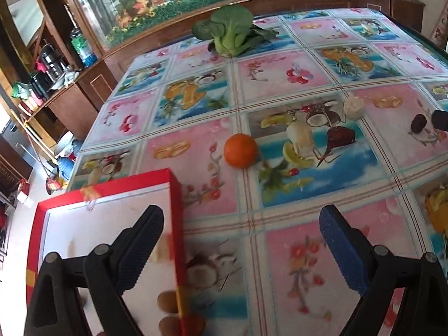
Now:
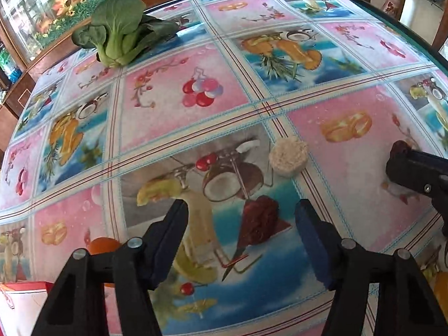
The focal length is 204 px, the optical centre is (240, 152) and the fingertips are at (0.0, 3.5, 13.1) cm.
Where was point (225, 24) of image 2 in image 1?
[307, 38]
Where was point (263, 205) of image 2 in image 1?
[341, 130]
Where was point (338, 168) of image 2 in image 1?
[382, 120]
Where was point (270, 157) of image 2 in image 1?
[344, 109]
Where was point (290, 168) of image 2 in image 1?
[355, 109]
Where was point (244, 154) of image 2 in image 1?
[329, 107]
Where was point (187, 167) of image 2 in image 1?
[295, 110]
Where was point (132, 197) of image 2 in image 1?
[256, 123]
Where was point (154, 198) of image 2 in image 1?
[274, 123]
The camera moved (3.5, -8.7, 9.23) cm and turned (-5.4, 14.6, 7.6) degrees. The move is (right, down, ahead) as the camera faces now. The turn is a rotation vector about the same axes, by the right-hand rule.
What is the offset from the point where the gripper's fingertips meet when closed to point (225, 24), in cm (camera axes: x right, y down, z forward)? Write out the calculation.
Same point in image 1: (307, 38)
Lens distortion: too large to triangulate
Estimated depth ≈ 26.0 cm
Right of the camera ≈ -2.2 cm
Down from the camera ≈ -19.1 cm
Offset = (right, down, depth) - fingertips = (-2.2, -19.1, 26.0) - (0.0, 3.5, 13.1) = (-2.2, -22.6, 12.9) cm
Is that point where the fingertips would close? no
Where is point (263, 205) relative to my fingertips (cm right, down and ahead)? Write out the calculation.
Same point in image 1: (341, 130)
Lens distortion: large, but it mostly cancels out here
Corrected for the turn = (341, 130) rotated by (5.4, -14.6, -7.6) degrees = (279, 104)
Parallax in y = 104 - 205 = -101 px
Pixels from centre = 104 - 152 = -48 px
Depth = (focal length · move down - pixels from centre · move ahead) / parallax = (204 · (-8.7) - (-48) · 9.23) / (-101) = (-1774.8 - (-443.04)) / (-101) = -1331.76 / (-101) = 13.2 cm
Right of the camera = (x - centre x) · depth / focal length = (263 - 240) · 13.2 / 204 = 1.5 cm
Down from the camera = (y - centre y) · depth / focal length = (205 - 152) · 13.2 / 204 = 3.4 cm
Offset = (right, down, depth) - fingertips = (1.5, 3.4, 13.2) - (0.0, 3.5, 13.1) = (1.5, -0.1, 0.1) cm
Is that point where the fingertips would close? yes
